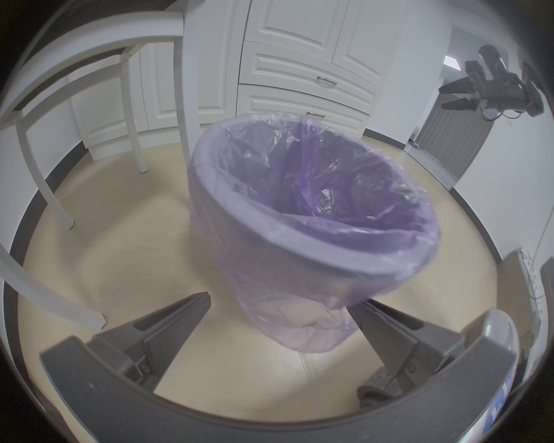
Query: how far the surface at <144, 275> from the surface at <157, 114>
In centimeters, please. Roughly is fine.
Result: 65
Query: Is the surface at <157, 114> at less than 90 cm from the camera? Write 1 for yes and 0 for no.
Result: 1
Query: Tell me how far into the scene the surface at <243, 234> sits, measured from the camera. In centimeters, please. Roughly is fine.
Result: 7
